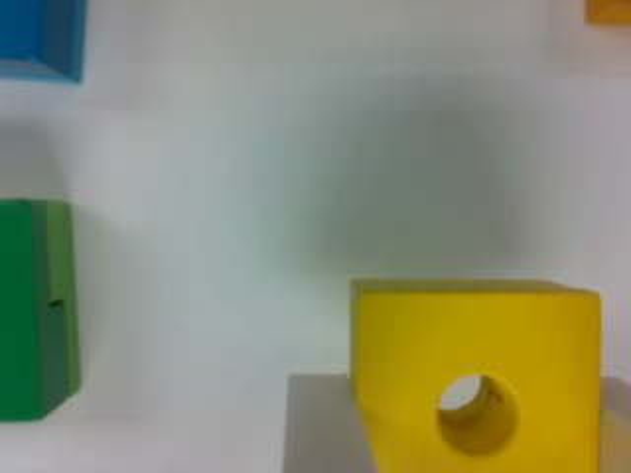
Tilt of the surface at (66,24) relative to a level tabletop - 89 deg
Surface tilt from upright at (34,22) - 85 deg
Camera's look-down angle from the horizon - 87 deg
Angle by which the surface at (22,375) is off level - 1 deg
